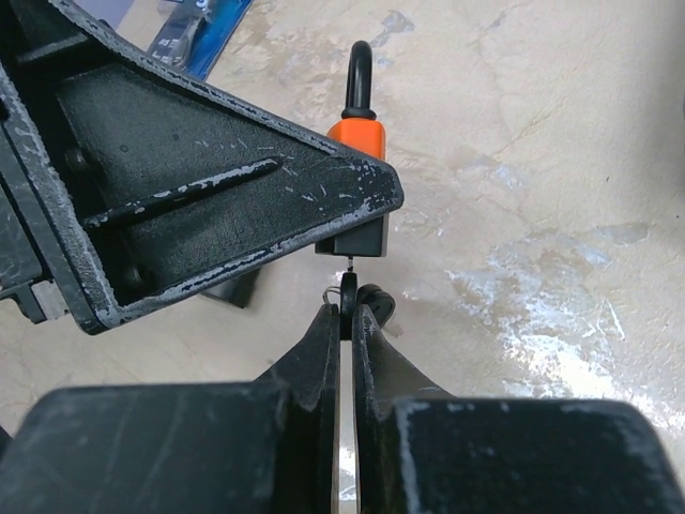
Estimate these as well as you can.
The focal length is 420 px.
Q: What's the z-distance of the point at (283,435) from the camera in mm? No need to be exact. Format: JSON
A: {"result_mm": 40}
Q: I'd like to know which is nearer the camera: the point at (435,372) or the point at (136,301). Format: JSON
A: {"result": "point at (136,301)"}
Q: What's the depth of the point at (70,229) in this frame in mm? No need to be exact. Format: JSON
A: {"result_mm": 90}
